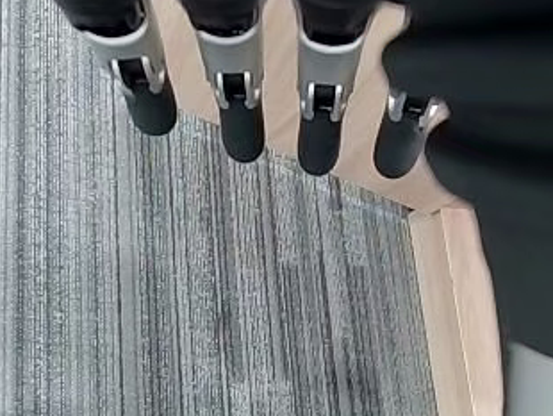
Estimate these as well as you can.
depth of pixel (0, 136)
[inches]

About 23.3 in from the camera.

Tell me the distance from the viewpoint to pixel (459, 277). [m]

Pixel (459, 277) sits about 0.689 m away.

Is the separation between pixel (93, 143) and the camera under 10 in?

no

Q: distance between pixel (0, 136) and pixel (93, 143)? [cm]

Just about 9.0 cm.

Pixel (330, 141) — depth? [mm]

Looks like 190 mm.

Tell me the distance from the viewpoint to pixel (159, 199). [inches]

The camera is 25.1 in from pixel (159, 199).

